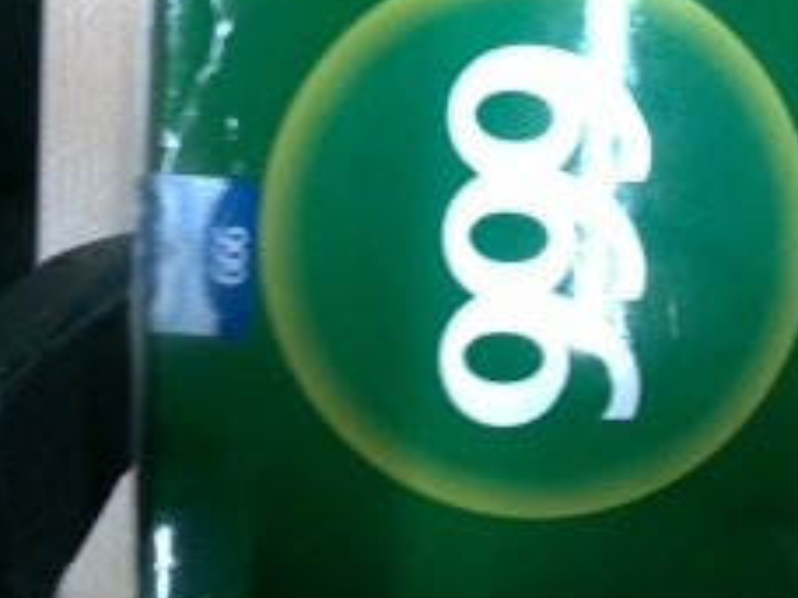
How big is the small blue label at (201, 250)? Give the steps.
Actual span ~ 1.5 cm
Endpoints: (201, 176), (201, 333)
Apparent span = 333 - 176 = 157 px
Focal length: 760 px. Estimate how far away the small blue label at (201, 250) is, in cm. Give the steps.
Depth = focal length * actual span / apparent span = 760 * 1.5 / 157 = 7.3 cm
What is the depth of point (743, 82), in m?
0.076
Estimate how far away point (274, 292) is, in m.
0.074
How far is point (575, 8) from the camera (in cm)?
7.5
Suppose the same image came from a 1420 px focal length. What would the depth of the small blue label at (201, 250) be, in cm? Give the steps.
Depth = focal length * actual span / apparent span = 1420 * 1.5 / 157 = 13.6 cm
